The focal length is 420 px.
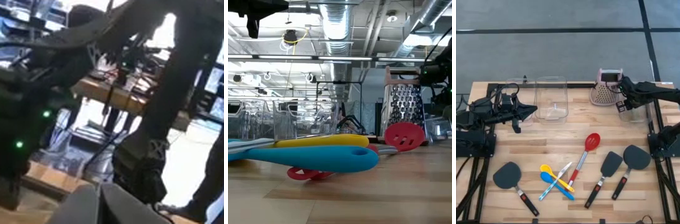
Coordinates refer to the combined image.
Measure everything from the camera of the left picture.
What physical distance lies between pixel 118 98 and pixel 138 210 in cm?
187.0

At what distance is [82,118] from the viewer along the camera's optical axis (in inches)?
130.45

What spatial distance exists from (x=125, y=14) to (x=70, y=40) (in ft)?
0.294

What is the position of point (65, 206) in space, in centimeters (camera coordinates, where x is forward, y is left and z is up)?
(8.8, 1.0, -2.0)

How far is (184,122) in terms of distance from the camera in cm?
195.9

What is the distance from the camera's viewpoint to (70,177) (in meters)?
0.890

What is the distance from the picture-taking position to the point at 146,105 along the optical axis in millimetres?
717

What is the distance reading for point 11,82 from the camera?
527 mm

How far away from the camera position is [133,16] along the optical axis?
598mm

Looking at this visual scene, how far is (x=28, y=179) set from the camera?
0.802m

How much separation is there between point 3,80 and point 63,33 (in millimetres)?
112

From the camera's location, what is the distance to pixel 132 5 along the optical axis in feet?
1.963

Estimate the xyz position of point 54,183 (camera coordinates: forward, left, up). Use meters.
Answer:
(0.831, 0.118, -0.142)

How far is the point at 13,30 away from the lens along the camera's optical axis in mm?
4506

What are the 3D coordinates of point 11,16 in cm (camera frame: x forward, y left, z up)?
(448.6, 109.5, 102.7)

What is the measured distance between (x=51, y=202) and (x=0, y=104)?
292 millimetres
